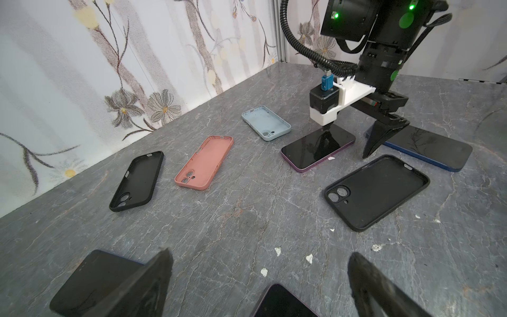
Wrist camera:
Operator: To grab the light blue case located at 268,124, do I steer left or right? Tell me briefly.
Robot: Right!
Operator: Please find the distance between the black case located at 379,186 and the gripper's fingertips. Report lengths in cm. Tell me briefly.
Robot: Distance is 26.4 cm.
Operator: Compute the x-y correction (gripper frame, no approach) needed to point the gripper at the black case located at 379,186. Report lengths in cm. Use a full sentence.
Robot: The gripper should go 19.1 cm to the right and 7.7 cm down.
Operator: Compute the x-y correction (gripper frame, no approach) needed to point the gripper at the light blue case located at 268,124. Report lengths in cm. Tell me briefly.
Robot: You'd move 2.9 cm to the right and 4.8 cm down.
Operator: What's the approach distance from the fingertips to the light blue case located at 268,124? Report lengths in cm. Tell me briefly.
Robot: 37.8 cm along the approach axis.
